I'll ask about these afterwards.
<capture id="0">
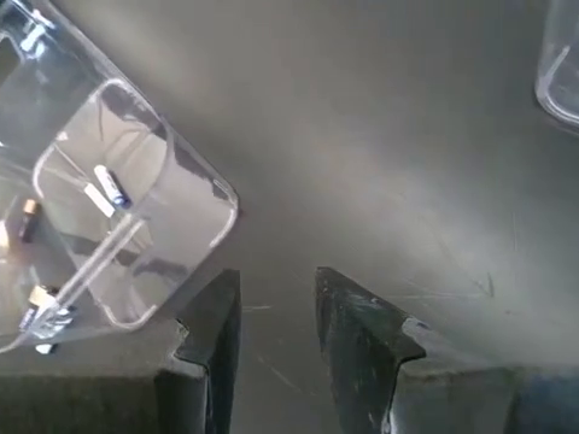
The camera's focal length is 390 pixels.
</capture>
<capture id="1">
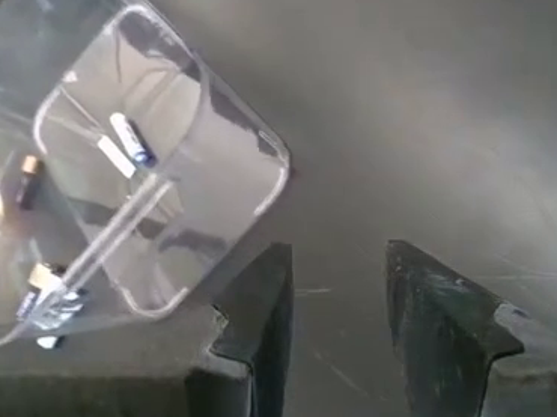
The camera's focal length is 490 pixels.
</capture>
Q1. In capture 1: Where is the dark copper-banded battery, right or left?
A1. left

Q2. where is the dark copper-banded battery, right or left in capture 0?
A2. left

